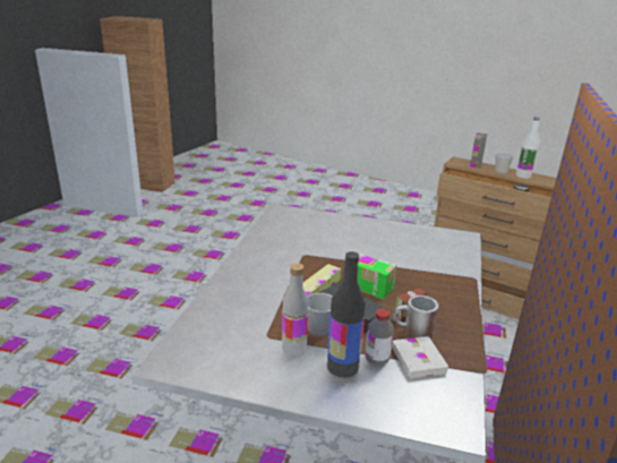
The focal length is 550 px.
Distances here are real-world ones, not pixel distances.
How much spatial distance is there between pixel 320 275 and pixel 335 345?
37.4 centimetres

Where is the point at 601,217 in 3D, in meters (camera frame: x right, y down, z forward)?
(0.661, -0.030, 1.263)

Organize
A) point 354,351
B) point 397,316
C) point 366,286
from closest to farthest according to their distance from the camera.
point 354,351 → point 397,316 → point 366,286

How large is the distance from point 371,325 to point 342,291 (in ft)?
0.49

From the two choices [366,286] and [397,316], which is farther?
[366,286]

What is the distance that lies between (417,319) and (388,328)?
0.13 meters

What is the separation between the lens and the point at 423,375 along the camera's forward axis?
1.27m

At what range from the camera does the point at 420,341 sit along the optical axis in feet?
4.45

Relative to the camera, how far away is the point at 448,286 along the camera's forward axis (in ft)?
5.33

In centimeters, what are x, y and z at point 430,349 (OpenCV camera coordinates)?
(29.3, 28.3, 133.0)

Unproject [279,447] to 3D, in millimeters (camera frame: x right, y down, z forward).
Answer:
(-113, 833, 2118)

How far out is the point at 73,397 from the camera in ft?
7.56

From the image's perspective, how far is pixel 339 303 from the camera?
3.882 ft

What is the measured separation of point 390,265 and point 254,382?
0.54 m

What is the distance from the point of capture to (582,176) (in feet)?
4.89

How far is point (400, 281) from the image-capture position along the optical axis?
1.64 m

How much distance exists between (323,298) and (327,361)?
19.2cm

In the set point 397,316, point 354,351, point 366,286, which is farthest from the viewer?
point 366,286

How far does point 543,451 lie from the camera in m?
1.43

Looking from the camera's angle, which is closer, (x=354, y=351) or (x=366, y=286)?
(x=354, y=351)

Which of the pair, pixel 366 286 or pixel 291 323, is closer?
pixel 291 323

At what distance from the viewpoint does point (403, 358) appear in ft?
4.25

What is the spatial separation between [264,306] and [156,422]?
1025mm
